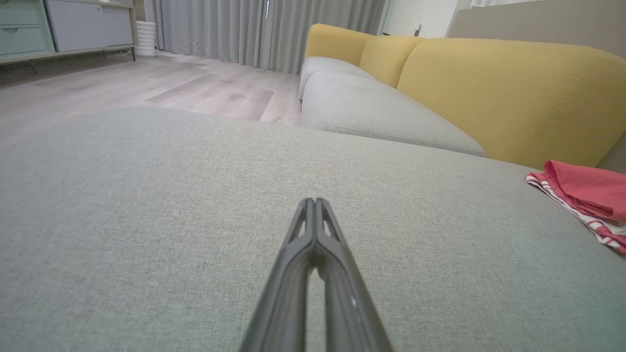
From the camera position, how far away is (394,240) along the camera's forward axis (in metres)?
0.224

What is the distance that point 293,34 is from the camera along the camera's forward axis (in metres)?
3.198

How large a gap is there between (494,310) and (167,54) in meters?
3.952

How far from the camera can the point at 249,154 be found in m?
0.307

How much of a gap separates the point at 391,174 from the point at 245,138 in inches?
8.45

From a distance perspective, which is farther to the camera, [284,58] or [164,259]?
[284,58]

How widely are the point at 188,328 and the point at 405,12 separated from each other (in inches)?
120.48

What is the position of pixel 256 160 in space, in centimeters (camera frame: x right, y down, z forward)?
(-7.1, -3.3, 29.6)

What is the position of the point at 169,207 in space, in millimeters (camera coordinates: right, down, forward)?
(-127, 18, 209)

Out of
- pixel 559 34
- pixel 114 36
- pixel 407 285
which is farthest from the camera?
pixel 114 36

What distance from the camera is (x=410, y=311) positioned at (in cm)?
17.4

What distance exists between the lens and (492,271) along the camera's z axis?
21.6cm

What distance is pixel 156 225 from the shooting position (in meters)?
0.191

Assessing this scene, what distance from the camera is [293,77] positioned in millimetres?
3111

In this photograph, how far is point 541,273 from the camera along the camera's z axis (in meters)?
0.226

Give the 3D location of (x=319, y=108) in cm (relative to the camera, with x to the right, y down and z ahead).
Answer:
(2.0, -25.9, 78.3)

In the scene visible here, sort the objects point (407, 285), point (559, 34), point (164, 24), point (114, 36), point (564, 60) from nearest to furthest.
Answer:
point (407, 285), point (564, 60), point (559, 34), point (114, 36), point (164, 24)

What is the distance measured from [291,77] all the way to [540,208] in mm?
3238

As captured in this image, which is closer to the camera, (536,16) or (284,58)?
(536,16)

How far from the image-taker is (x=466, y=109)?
901 millimetres

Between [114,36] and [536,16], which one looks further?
[114,36]

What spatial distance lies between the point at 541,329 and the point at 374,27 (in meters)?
3.827

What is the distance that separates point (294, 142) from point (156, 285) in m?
0.262
